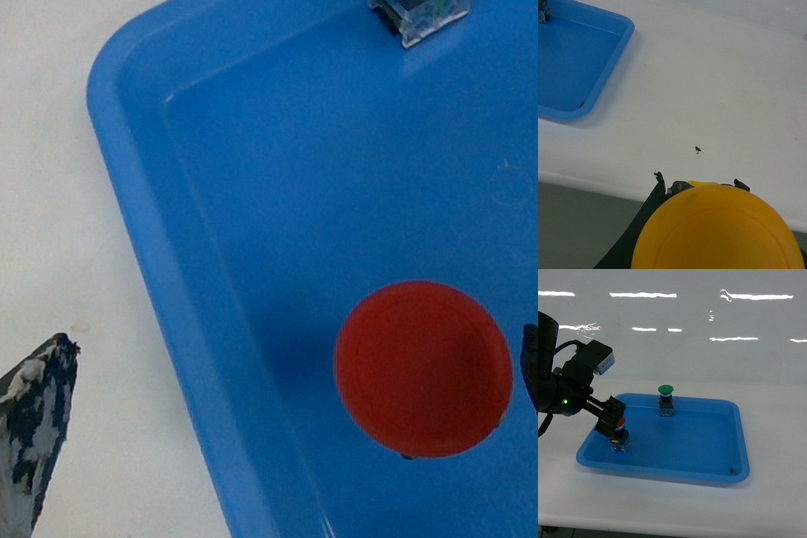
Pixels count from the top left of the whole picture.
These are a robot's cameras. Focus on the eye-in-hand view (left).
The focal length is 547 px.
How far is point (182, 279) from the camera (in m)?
0.185
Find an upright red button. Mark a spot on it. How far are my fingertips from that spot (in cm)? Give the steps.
Where the fingertips would meet: pixel (305, 348), depth ≈ 10.0 cm
Upright red button: pixel (424, 368), depth ≈ 11.4 cm
Forward = object depth − fingertip depth = 11.4 − 10.0 = 1.4 cm
Right of the fingertips ≈ 2.6 cm
Down from the fingertips ≈ 0.8 cm
Distance = √(forward² + right² + down²) = √(1.4² + 2.6² + 0.8²) = 3.1 cm
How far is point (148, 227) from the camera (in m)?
0.192
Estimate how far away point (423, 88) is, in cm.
22.0
